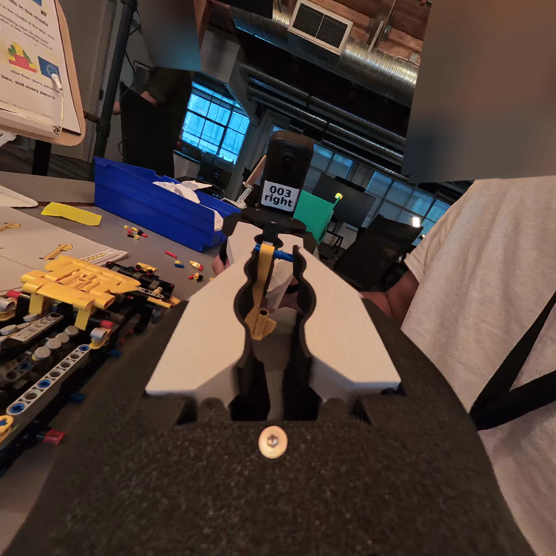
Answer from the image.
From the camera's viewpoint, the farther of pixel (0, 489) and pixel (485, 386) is pixel (485, 386).
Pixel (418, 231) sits one thousand one hundred fourteen millimetres from the camera.
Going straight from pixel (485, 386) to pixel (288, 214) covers two hundred fifty millimetres.
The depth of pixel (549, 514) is one hundred sixty-two millimetres.
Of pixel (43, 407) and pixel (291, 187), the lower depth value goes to pixel (43, 407).
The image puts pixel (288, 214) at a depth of two hundred eighty-five millimetres.
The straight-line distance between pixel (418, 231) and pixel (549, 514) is one thousand one hundred twenty-seven millimetres.
